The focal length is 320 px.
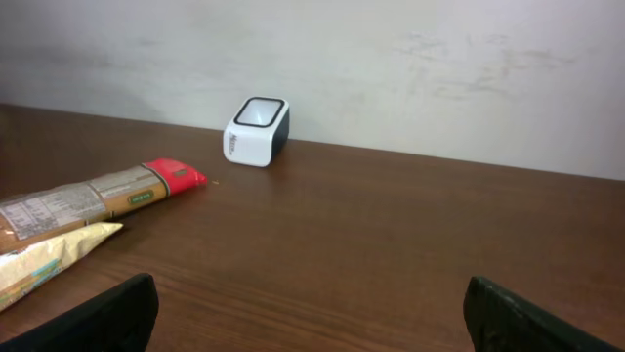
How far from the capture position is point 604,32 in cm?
44.7

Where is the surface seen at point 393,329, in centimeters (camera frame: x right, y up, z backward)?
(7.3, -13.6, -27.8)

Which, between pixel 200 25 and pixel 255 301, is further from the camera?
pixel 200 25

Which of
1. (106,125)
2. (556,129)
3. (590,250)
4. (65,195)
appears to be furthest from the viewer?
(106,125)

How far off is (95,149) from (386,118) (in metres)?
0.552

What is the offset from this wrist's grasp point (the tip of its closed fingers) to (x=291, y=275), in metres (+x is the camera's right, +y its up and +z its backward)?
(-0.019, -0.070, -0.236)

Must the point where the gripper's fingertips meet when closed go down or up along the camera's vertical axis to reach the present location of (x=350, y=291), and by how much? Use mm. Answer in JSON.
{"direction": "down", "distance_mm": 81}

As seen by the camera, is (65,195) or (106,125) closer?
(65,195)

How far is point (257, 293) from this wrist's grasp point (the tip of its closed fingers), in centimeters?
23.5

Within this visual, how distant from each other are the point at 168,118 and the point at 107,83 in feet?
0.531

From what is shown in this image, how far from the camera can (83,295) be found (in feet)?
0.990

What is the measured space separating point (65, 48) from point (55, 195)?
0.546 meters

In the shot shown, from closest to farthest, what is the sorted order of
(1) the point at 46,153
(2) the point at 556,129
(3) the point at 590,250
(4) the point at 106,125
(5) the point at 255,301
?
1. (5) the point at 255,301
2. (3) the point at 590,250
3. (2) the point at 556,129
4. (1) the point at 46,153
5. (4) the point at 106,125

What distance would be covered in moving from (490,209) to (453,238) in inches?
4.01

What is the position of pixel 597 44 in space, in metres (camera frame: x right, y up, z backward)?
(0.417, 0.189, -0.456)

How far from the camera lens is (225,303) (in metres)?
0.298

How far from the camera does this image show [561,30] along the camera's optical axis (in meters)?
0.458

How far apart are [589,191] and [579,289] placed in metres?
0.262

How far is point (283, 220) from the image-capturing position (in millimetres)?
414

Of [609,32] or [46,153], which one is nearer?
[609,32]

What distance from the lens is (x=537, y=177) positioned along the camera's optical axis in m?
0.536

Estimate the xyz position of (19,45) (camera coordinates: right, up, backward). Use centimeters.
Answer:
(-68.2, 30.3, -73.8)

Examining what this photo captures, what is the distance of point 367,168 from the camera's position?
1.807 ft

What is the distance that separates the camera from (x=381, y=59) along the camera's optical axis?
21.32 inches

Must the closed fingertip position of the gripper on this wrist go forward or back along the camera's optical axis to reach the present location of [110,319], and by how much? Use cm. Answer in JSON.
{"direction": "back", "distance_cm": 2.1}

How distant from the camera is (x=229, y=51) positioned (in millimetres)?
609

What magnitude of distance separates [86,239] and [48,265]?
39 millimetres
